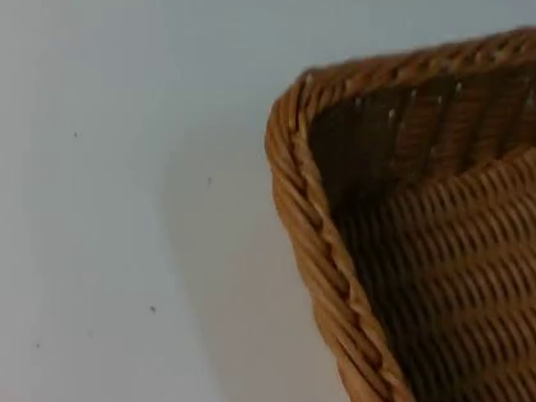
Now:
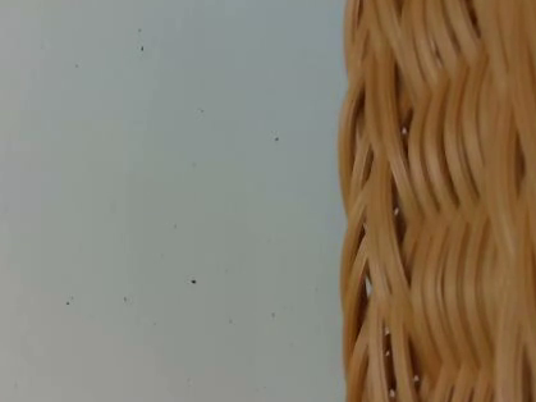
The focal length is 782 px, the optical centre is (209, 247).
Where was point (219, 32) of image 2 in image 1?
[151, 93]
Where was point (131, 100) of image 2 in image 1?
[80, 163]
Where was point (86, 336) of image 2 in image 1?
[70, 369]
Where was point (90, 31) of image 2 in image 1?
[35, 116]
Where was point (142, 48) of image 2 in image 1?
[83, 119]
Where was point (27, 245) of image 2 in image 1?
[4, 299]
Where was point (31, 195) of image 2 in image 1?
[2, 257]
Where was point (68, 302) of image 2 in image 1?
[49, 342]
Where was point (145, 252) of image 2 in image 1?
[113, 287]
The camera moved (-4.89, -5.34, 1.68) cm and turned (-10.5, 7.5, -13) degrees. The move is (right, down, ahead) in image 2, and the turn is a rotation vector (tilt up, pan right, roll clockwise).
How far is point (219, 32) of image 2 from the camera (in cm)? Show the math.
Match in image 1: (151, 93)
Lens distortion: small
Without the rotation = (151, 93) rotated by (10.5, -7.5, 13) degrees = (97, -88)
Disparity in x = 97 - 219 = -122 px
Pixels from centre = 97 - 209 = -112 px
Depth = (focal length * move right - pixels from centre * move ahead) / disparity = (782 * (-4.89) - (-112) * 1.68) / (-122) = (-3823.98 - (-188.16)) / (-122) = -3635.82 / (-122) = 29.8 cm
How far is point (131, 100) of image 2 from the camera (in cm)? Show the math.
Match in image 1: (80, 163)
Lens distortion: small
Without the rotation = (80, 163) rotated by (10.5, -7.5, 13) degrees = (6, -32)
Disparity in y = -32 - 100 = -132 px
Pixels from centre = -32 - 247 = -279 px
Depth = (focal length * move down - pixels from centre * move ahead) / disparity = (782 * (-5.34) - (-279) * 1.68) / (-132) = (-4175.88 - (-468.72)) / (-132) = -3707.16 / (-132) = 28.1 cm
